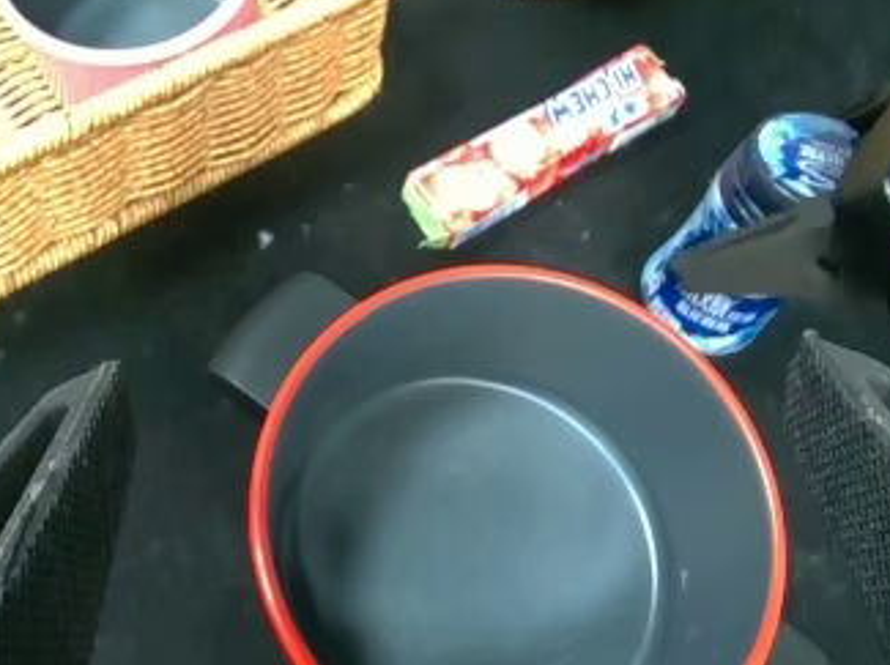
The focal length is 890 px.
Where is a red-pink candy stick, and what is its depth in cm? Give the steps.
Position in the image: (543, 146)
Endpoints: (524, 113), (562, 182)
Size in pixels = sqrt((562 - 524)^2 + (182 - 113)^2) = 79 px
Actual size ≈ 3.1 cm
Depth = focal length * actual size / size in pixels = 890 * 3.1 / 79 = 34.9 cm
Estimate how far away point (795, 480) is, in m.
0.322
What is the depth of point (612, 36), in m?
0.388
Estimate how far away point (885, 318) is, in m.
0.354
